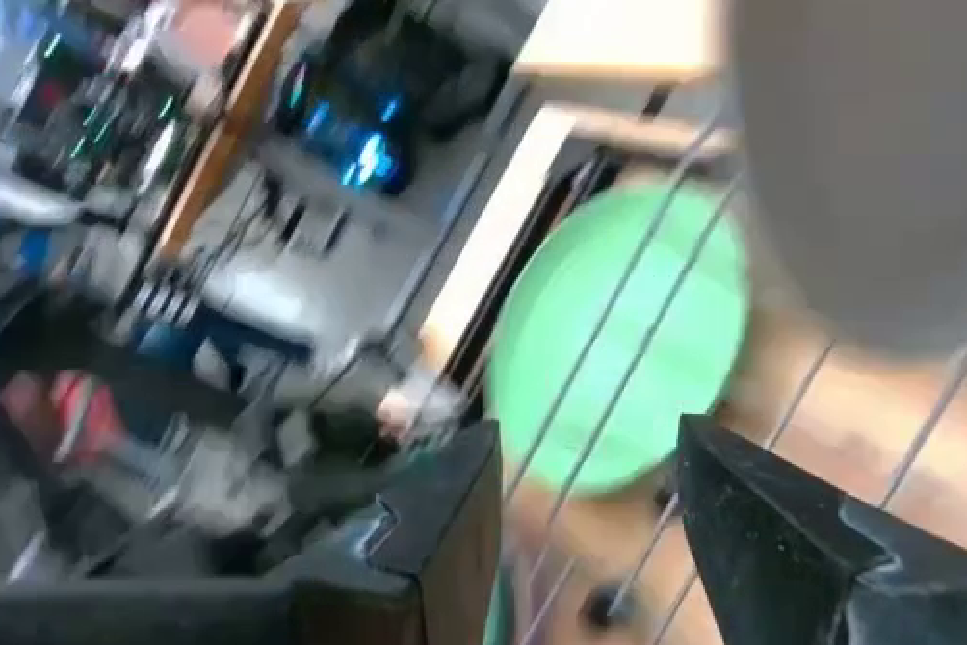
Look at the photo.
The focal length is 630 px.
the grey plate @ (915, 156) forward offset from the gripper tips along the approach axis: 11.9 centimetres
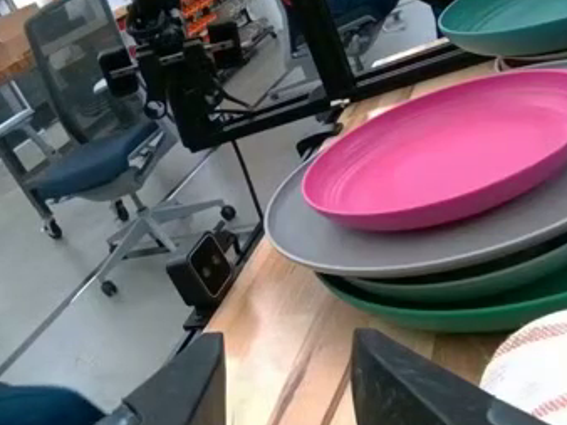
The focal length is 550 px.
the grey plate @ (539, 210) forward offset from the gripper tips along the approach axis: 18.5 centimetres
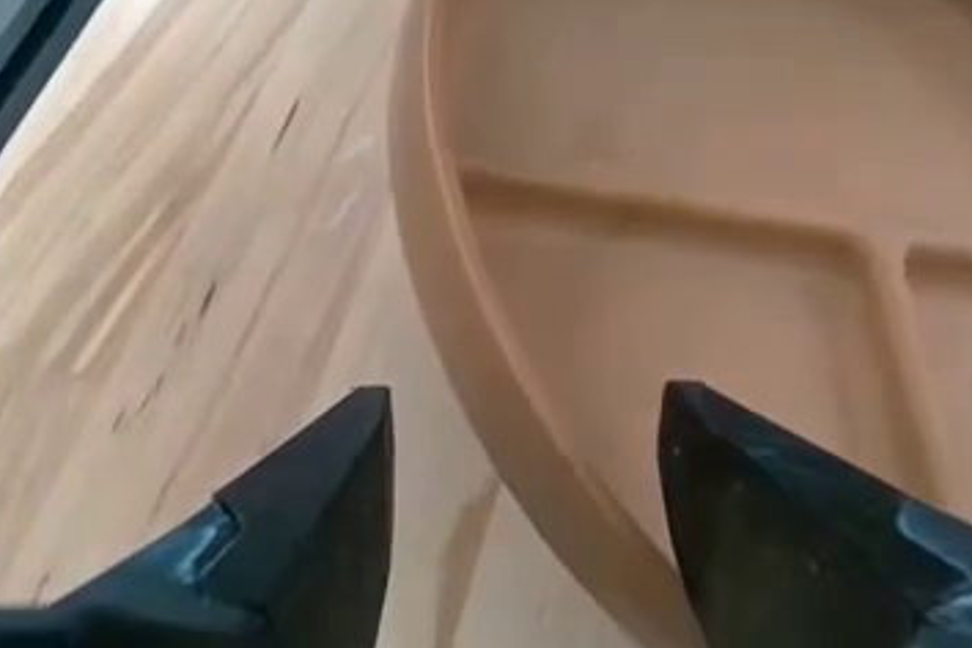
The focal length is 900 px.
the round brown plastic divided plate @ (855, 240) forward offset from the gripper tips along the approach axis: 5.5 centimetres
